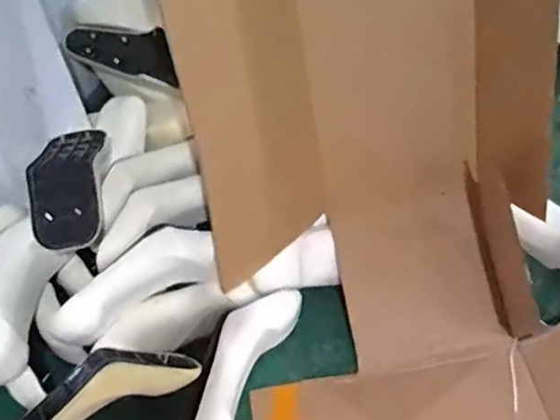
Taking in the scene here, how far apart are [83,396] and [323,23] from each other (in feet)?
4.539

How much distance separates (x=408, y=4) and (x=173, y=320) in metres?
1.199

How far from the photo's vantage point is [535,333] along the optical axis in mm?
1458

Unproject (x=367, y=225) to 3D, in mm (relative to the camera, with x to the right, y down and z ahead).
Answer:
(299, 59, 2017)

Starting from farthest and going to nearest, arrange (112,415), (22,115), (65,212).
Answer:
(22,115), (65,212), (112,415)

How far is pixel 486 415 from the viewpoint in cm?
140.7

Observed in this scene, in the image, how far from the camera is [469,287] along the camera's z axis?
71.56 inches

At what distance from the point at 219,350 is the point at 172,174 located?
0.510 metres

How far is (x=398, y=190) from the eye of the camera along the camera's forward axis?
1.985 metres

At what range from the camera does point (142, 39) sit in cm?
217.9

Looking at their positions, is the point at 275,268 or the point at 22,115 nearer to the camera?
the point at 275,268

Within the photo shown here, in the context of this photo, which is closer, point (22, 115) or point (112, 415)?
point (112, 415)

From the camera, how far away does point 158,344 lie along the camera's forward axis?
4.906ft

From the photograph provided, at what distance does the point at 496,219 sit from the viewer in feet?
4.666

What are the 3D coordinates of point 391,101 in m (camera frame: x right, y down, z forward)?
(0.361, -0.340, 1.975)

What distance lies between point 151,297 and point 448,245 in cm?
96.4

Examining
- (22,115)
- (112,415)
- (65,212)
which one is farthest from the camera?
(22,115)

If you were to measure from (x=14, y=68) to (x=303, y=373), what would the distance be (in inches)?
42.94

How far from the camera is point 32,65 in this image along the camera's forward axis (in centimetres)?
163.9

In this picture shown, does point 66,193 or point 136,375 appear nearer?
point 136,375

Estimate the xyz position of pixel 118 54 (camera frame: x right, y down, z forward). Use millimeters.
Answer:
(-572, -538, 2208)

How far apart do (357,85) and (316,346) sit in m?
0.900

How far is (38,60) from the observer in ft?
5.408
